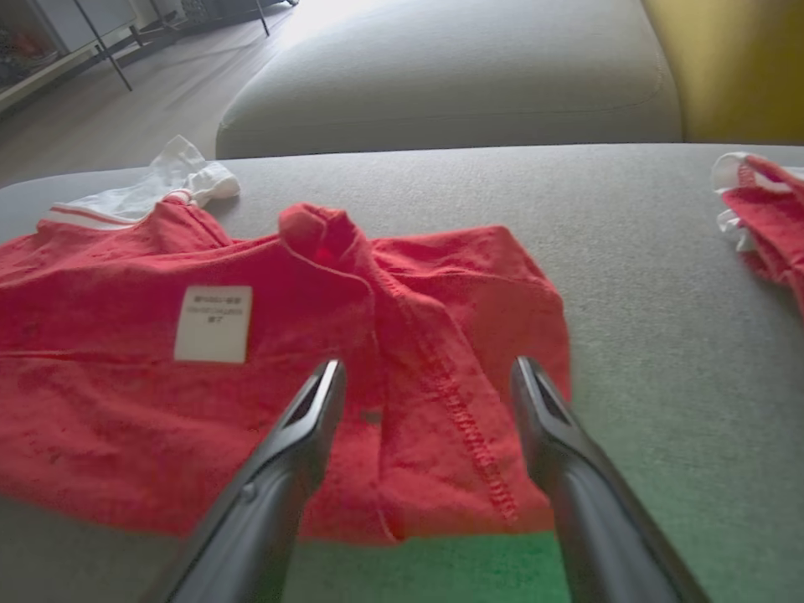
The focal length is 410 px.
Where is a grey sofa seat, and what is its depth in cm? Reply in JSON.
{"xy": [432, 74], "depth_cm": 45.3}
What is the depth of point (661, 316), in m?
0.167
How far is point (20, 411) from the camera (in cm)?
15.4
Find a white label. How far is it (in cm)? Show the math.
Position in the image: (216, 306)
Opposite edges: (210, 361), (216, 287)
Apparent size = √((216 − 210)² + (361 − 287)²) = 74 px
True size ≈ 3.0 cm
Distance from the camera = focal length × true size / apparent size = 410 × 3.0 / 74 = 16.6 cm
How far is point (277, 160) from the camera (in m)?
0.334
